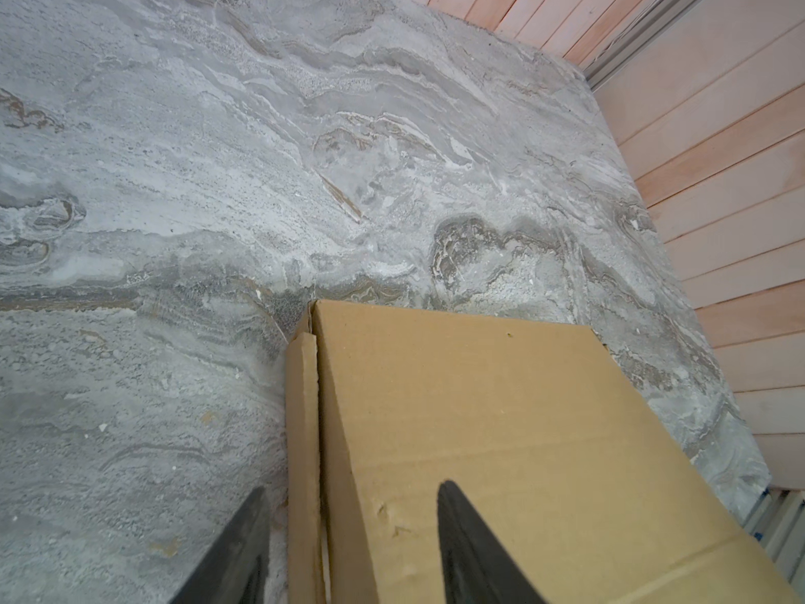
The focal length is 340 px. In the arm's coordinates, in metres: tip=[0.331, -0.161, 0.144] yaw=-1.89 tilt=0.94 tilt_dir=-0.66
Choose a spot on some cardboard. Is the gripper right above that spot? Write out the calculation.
Cardboard: at (498, 404)
Spot straight below the gripper: (256, 482)
Gap right in the picture ≈ 0.125 m
Gap up in the picture ≈ 0.040 m
Picture right, in the arm's axes = (cos(yaw), sin(yaw)) = (cos(-1.89), sin(-1.89)) = (-0.314, -0.949)
Picture up, in the arm's axes = (-sin(yaw), cos(yaw)) = (0.949, -0.314)
Move = gap right · picture right + gap up · picture up = 0.125 · (-0.314, -0.949) + 0.040 · (0.949, -0.314) = (-0.001, -0.131) m
Goal = tip + move = (0.331, -0.161) + (-0.001, -0.131) = (0.330, -0.292) m
Distance to move = √((-0.001)² + (-0.131)²) = 0.131 m
Lined up (within 0.02 m)? 0.131 ≥ 0.02, so no
